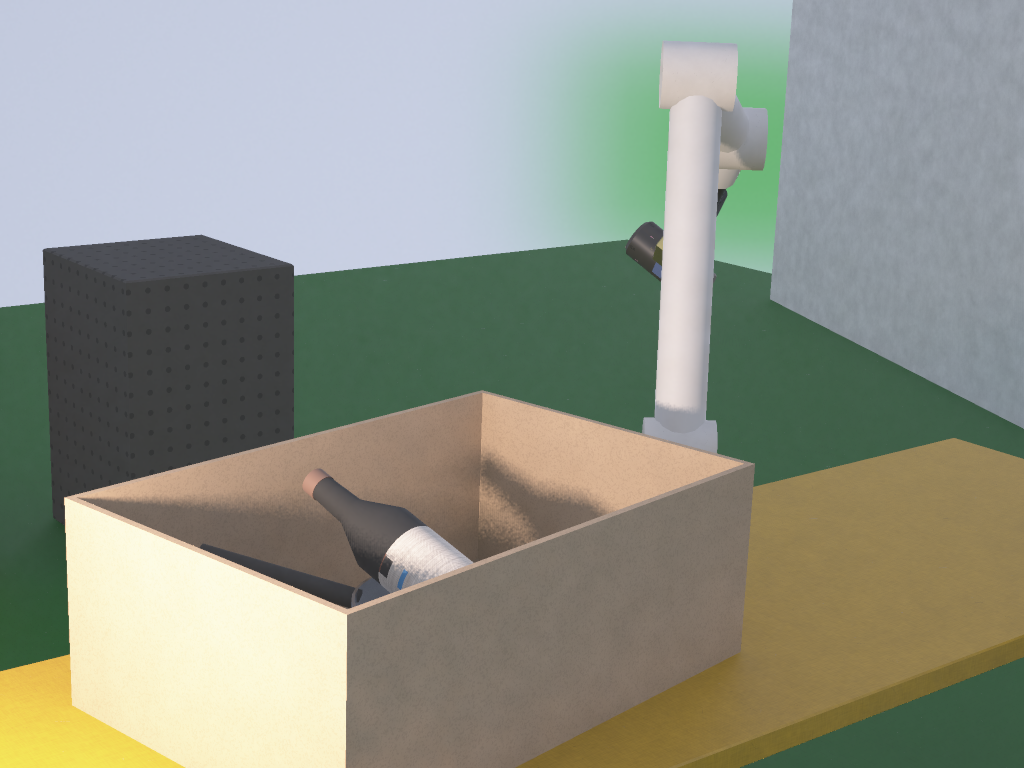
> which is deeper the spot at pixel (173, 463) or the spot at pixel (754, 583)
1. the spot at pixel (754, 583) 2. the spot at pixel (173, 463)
2
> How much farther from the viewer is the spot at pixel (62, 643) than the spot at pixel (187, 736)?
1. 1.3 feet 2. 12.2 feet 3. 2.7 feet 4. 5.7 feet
4
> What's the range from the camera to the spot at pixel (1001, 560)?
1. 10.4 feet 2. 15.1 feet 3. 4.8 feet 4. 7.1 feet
4
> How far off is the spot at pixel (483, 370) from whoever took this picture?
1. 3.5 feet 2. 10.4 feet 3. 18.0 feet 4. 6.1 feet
3
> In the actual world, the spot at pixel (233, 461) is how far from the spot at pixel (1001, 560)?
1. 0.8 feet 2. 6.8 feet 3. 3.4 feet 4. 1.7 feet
3
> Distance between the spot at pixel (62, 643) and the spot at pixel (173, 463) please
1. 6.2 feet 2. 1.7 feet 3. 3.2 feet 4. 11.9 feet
2
